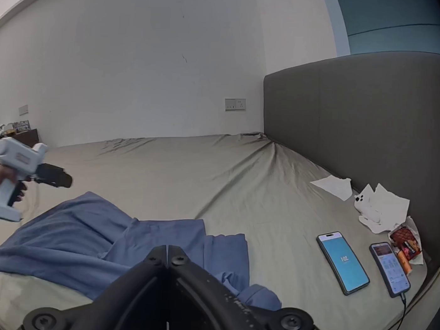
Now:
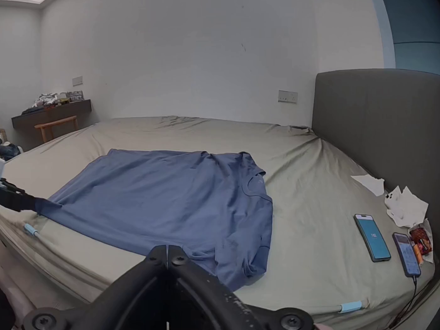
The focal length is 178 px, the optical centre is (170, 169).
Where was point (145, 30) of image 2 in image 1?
[85, 52]
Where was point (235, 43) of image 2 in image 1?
[176, 55]
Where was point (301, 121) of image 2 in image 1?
[252, 127]
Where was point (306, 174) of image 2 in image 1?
[254, 191]
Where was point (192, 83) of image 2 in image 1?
[134, 103]
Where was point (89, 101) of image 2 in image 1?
[35, 131]
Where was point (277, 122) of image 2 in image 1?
[226, 132]
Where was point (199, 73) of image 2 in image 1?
[140, 91]
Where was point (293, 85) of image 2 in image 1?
[240, 92]
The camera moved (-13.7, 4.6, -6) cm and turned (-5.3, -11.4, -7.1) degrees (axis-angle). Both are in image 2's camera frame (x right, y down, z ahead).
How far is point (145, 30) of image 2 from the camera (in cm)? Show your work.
In image 1: (85, 52)
Lens distortion: too large to triangulate
Estimated depth ≈ 132.6 cm
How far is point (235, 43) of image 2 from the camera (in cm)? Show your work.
In image 1: (176, 55)
Lens distortion: too large to triangulate
Estimated depth ≈ 116.8 cm
